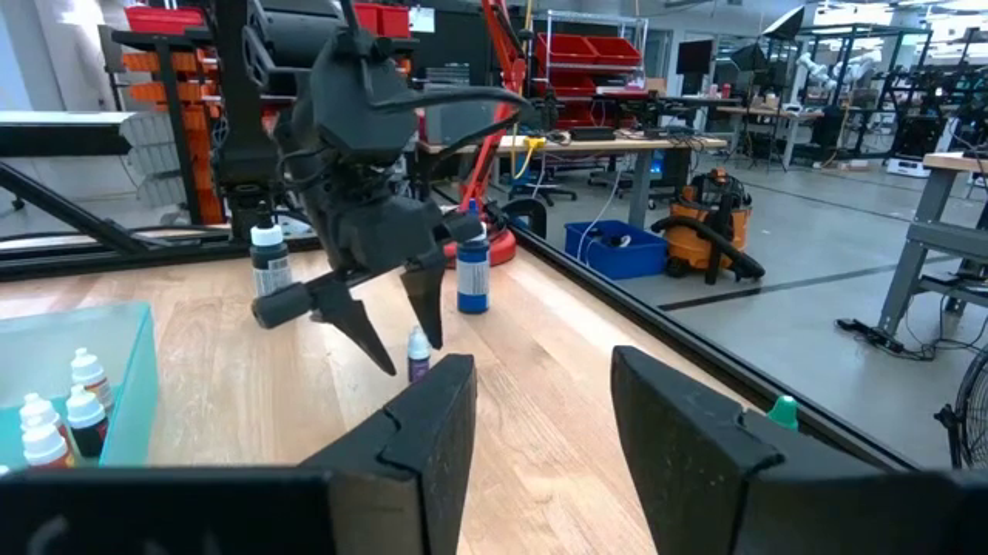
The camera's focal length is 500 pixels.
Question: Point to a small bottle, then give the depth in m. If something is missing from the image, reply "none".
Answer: (417,353), 0.39 meters

